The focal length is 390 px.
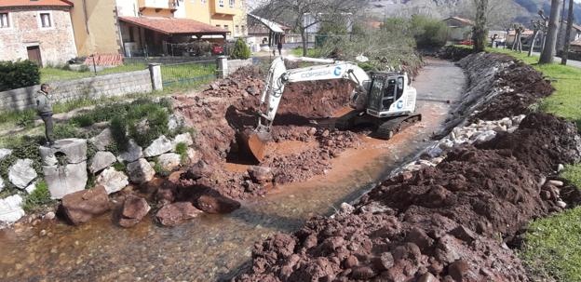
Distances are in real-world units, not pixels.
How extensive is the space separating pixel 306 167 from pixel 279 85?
2709mm

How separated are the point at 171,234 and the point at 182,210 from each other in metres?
0.81

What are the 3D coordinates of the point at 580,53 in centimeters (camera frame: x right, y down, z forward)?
(2495, -753, 3344)

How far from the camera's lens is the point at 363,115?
15.2 metres

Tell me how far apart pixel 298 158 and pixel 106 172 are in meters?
5.44

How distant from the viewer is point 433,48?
2061 inches

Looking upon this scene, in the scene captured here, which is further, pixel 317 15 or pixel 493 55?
pixel 493 55

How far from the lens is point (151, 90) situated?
14.9 meters

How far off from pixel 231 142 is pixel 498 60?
21879 millimetres

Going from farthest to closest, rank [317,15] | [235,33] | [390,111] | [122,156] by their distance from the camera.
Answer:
[235,33] → [317,15] → [390,111] → [122,156]

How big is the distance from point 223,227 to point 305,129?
23.7 ft

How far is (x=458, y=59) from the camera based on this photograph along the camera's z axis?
42562 millimetres

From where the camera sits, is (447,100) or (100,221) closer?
(100,221)

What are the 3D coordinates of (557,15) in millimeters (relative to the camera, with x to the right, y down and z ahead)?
(15224, -7174, 22188)

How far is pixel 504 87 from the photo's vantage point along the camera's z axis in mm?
16391

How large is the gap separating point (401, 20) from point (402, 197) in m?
43.7

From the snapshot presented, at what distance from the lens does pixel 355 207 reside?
8.05 m

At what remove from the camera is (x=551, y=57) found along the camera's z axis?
22203 millimetres

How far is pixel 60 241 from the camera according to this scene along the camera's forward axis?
805 centimetres

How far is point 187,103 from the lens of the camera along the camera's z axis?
1299 cm

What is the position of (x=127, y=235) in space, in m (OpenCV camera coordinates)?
(-3.47, 2.00, 8.25)

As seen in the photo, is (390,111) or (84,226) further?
(390,111)

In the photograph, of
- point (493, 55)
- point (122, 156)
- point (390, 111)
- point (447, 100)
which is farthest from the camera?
point (493, 55)
